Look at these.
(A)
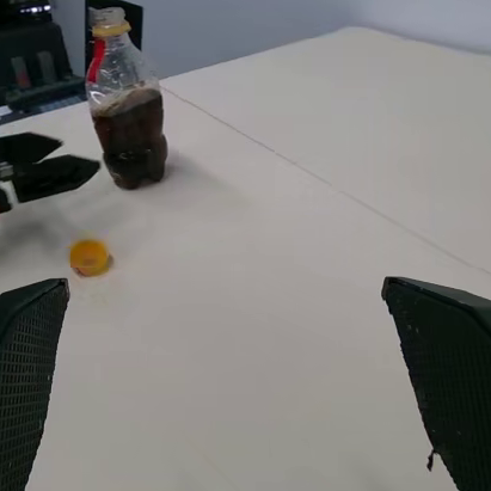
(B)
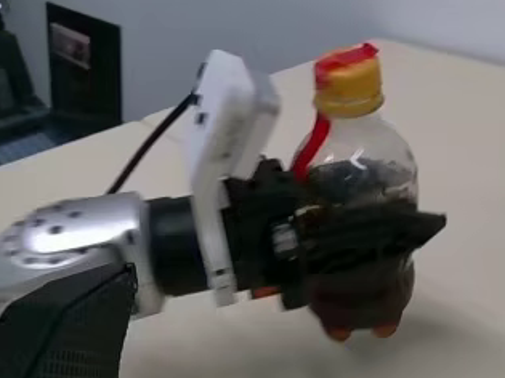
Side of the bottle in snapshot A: left.
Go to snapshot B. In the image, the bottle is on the right.
